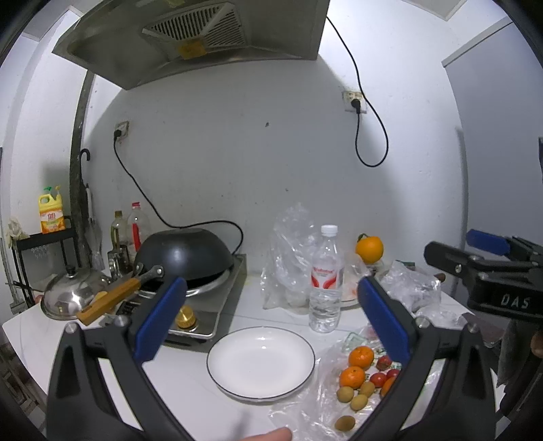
If I drew a straight line from point (199, 109) to point (146, 145), how long would it be?
Options: 27 cm | 46 cm | 16 cm
27 cm
How far off is point (215, 67) from whoever took this picture?
Options: 66 cm | 139 cm
66 cm
What's the straight distance from point (215, 67) over to point (175, 263)?
Options: 162 cm | 76 cm
76 cm
For this image, determine the depth of point (146, 145).
Options: 38 cm | 72 cm
72 cm
